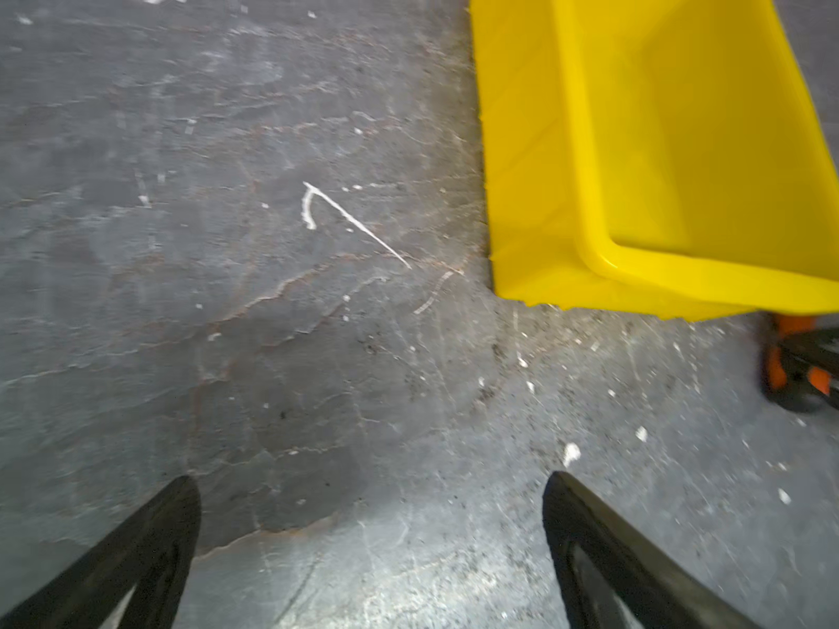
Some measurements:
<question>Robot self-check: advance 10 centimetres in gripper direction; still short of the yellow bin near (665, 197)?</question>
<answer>yes</answer>
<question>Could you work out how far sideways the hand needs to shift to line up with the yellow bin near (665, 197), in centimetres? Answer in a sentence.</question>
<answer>The side-to-side move that centers the gripper on the yellow bin near (665, 197) is 21.7 centimetres to the right.</answer>
